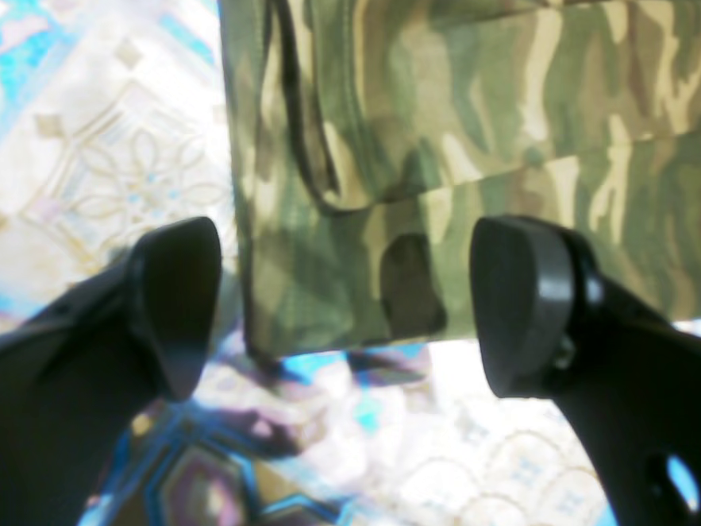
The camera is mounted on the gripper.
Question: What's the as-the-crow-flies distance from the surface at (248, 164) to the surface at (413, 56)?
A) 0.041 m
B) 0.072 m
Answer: B

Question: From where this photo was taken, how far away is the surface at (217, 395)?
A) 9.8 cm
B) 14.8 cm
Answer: B

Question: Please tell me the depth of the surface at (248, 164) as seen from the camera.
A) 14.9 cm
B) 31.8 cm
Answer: A

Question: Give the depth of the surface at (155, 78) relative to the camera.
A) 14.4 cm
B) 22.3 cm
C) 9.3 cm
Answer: A

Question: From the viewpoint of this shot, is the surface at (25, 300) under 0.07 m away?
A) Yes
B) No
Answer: B

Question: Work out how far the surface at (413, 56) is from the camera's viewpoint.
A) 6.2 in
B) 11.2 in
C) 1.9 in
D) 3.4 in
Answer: A

